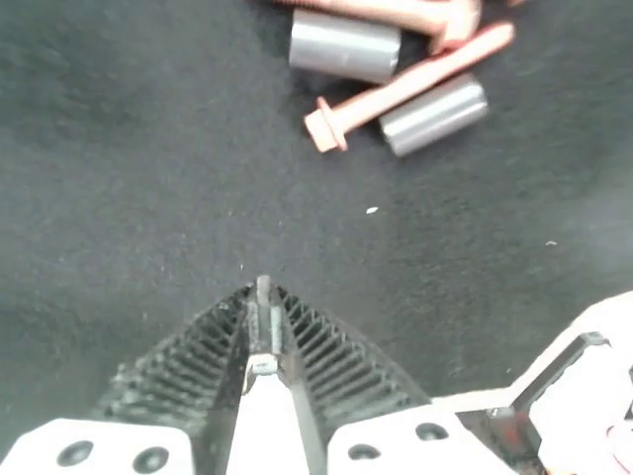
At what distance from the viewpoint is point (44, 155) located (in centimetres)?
16.5

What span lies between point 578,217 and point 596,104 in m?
0.045

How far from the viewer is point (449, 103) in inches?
5.90

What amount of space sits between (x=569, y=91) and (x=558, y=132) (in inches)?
0.57

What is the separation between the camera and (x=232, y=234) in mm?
181

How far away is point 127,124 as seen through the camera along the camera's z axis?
0.161 metres

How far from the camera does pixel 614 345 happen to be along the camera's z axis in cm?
20.8

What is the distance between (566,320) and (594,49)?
4.50 inches

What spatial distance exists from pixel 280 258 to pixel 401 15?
0.100 meters

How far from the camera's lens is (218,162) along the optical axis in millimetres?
168

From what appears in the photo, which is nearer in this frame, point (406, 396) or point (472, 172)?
point (406, 396)

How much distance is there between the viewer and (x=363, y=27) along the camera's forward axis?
13.8 centimetres

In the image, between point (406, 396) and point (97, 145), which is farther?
point (97, 145)

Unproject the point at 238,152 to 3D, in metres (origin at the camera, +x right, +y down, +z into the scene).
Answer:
(-0.025, -0.029, 0.166)

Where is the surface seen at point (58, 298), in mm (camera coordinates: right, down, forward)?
(-107, 29, 195)

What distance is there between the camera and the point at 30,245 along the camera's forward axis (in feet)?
0.598

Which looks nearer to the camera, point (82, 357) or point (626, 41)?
point (626, 41)

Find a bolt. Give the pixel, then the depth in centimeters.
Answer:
(406, 87), 14.8 centimeters
